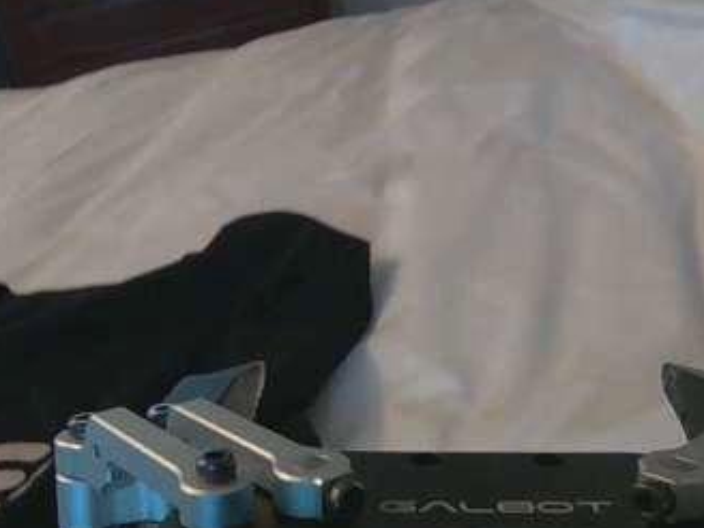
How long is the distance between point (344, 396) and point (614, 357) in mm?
135

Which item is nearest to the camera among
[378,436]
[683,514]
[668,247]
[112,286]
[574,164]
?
[683,514]

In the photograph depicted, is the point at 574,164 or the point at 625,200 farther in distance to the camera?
the point at 574,164

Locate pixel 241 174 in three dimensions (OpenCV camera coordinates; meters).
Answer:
(-0.095, -0.079, 0.746)

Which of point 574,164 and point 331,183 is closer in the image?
point 574,164

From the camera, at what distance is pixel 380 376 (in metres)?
0.43

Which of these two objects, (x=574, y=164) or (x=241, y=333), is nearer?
(x=241, y=333)

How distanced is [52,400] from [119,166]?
0.47 metres

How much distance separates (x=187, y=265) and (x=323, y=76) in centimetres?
56.6

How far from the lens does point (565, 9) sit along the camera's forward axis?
989mm

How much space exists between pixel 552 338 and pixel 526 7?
0.80m

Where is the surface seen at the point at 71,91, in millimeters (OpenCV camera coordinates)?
(-435, -272, 1336)

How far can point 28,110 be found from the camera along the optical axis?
4.238 ft

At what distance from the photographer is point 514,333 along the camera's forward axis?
425 millimetres

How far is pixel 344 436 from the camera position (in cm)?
40.4

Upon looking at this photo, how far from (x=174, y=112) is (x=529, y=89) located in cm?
49.0

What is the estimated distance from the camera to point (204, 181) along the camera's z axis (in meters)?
0.76

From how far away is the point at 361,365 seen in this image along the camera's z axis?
0.45 metres

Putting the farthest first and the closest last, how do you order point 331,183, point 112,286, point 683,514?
point 331,183 → point 112,286 → point 683,514

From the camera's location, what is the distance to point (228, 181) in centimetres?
74.2

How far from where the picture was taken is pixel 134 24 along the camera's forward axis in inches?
116.01

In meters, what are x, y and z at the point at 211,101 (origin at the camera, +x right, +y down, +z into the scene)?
(-0.172, -0.201, 1.044)

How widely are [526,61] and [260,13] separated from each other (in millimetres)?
2253
